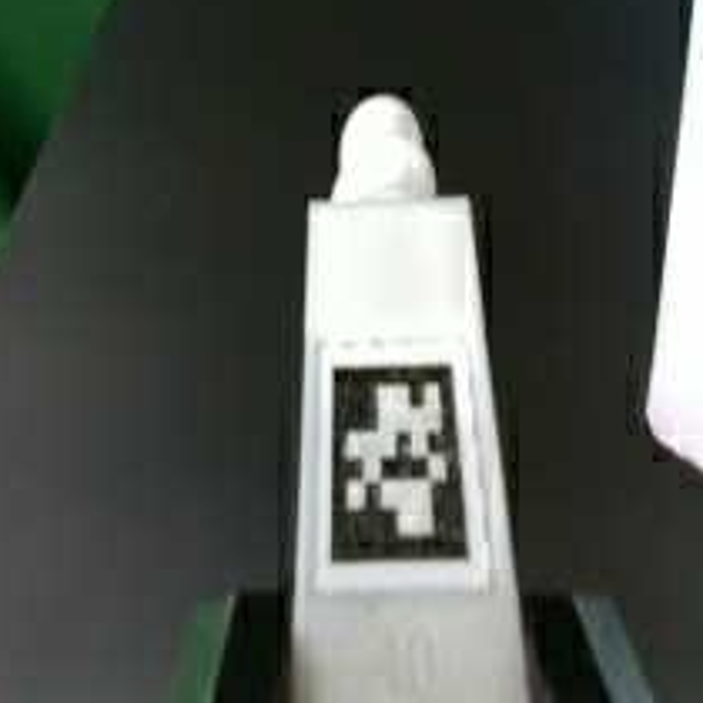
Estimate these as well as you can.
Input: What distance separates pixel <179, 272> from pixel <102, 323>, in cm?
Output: 3
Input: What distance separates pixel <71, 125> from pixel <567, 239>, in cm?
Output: 20
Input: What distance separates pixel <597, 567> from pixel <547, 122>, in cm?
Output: 10
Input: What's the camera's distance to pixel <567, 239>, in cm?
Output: 20
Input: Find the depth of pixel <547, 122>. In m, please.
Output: 0.21
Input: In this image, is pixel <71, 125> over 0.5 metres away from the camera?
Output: no
